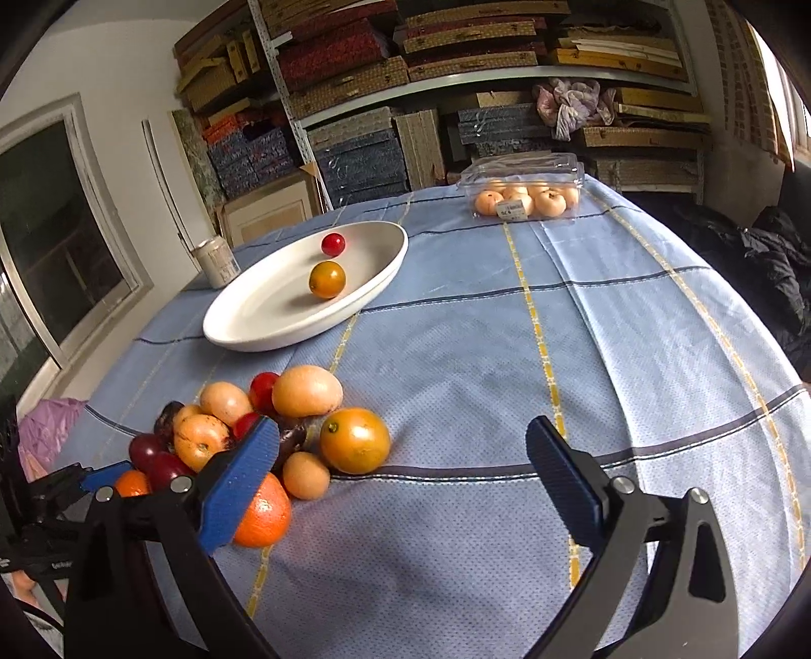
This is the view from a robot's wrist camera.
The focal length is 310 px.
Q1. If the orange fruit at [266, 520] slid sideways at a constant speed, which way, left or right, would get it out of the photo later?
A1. Right.

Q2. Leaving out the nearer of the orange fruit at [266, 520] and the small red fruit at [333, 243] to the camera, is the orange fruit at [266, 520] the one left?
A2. No.

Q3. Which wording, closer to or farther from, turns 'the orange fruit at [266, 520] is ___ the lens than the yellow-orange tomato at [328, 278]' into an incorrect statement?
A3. Farther from.

